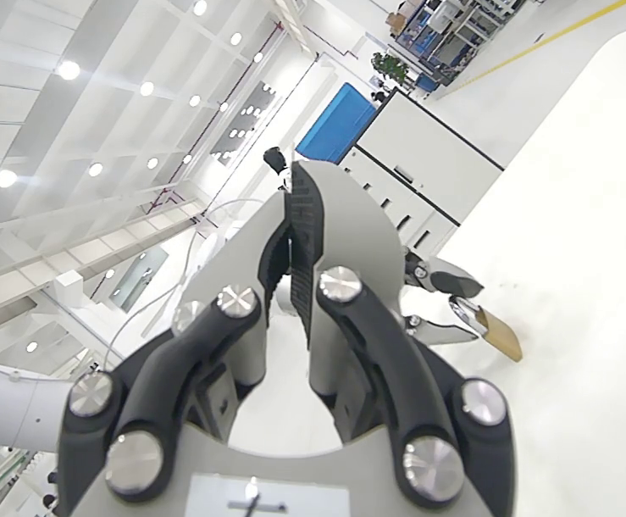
Operator: is pixel 240,17 further away than 1200 centimetres from cam
Return JSON.
Robot: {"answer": false}
Operator: Seen from the camera, which is farther off, pixel 573,3 or pixel 6,50? Return JSON.
Robot: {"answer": "pixel 573,3"}
Operator: How far apart are pixel 257,108 and pixel 240,17 in real space, point to point in centimeters? A rough figure will do. Return JSON.
Robot: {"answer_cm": 137}
Operator: Please verify whether the lens is less than 940 centimetres from pixel 175,153. Return JSON.
Robot: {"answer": true}
Operator: Give the depth of pixel 102,61 relative to the camera. Report lengths in centimeters. A rough figure will do. Return JSON.
Robot: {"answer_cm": 365}
Operator: Camera distance of pixel 257,108 in centimeters? A rough figure will do. Return JSON.
Robot: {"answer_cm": 603}
Operator: Tell me if pixel 156,141 is nearer to the camera than 300 centimetres. Return JSON.
Robot: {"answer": false}
Operator: distance from pixel 102,61 to pixel 156,141 in centimeters? A rough figure will do. Return JSON.
Robot: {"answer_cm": 182}
